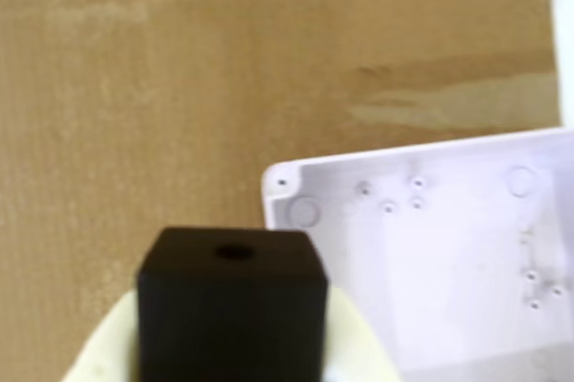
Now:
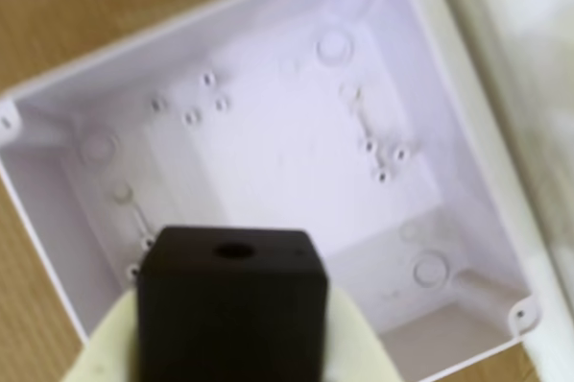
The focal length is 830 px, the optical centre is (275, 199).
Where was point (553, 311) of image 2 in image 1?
out of view
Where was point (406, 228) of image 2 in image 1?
[539, 355]
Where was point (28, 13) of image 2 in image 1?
[274, 74]
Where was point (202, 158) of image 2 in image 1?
[389, 246]
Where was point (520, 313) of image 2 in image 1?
out of view
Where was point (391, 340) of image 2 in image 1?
out of view
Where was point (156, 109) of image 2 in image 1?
[364, 194]
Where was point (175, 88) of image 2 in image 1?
[383, 179]
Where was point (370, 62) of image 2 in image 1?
[545, 207]
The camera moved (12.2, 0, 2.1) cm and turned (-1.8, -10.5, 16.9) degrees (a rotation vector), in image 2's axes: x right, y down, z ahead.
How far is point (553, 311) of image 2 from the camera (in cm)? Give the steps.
Same point in image 1: out of view, so can't triangulate
Depth by eye ≈ 27.1 cm
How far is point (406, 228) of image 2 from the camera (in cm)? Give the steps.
Same point in image 1: (539, 355)
Lens distortion: small
Without the rotation = (539, 355) rotated by (1.8, 10.5, -16.9) degrees = (750, 227)
Shift in x = 750 − 406 = 344 px
Pixels from centre = 750 − 275 = 475 px
Depth = (focal length × move right − pixels from centre × move ahead) / shift = (830 × 12.2 − 475 × 2.1) / 344 = (10126 − 997.5) / 344 = 9128.5 / 344 = 26.5 cm
